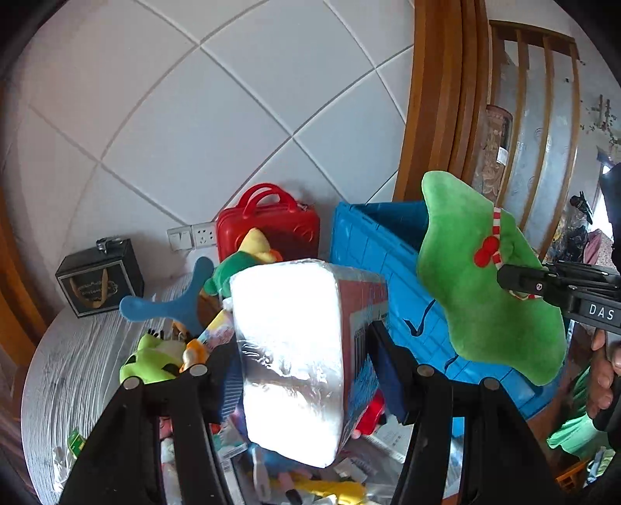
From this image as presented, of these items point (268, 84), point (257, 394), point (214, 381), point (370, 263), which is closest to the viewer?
point (214, 381)

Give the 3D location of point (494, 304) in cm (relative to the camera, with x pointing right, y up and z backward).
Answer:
(14.3, -3.2, -14.2)

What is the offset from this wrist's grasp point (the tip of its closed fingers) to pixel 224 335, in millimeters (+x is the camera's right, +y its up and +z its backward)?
(-153, -95, -266)

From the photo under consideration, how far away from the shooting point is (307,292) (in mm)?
84

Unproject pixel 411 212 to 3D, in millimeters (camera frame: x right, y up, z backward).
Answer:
(309, 155, -670)

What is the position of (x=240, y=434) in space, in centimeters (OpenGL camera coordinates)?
(-11.0, -27.1, -29.7)

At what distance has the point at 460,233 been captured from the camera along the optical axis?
152mm

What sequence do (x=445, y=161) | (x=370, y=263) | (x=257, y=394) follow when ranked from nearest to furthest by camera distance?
(x=257, y=394) < (x=370, y=263) < (x=445, y=161)

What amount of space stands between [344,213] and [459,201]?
15.30 inches

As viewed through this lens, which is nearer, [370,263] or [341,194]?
[370,263]

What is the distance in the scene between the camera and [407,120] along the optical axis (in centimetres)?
73.4

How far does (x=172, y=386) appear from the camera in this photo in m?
0.07

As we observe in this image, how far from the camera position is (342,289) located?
84 mm

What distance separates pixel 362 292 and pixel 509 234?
0.14m

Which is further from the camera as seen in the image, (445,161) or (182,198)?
(445,161)

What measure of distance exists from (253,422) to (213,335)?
12.97 inches

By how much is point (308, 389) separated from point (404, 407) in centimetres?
3.6

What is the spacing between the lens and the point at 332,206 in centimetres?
88.9

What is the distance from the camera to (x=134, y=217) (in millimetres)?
571

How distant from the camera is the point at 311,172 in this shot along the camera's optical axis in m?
0.78

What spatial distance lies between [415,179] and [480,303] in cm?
84.2

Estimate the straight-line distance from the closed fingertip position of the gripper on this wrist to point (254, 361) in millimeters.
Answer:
43

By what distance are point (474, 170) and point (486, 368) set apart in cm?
113.4

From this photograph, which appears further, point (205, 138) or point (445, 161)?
point (445, 161)

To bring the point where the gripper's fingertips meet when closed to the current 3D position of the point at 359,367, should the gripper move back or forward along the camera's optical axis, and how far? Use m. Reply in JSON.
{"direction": "back", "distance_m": 0.036}

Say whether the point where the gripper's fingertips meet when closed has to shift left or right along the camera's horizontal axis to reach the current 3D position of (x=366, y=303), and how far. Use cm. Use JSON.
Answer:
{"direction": "right", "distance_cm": 2.7}

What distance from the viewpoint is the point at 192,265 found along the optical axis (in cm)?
75.3
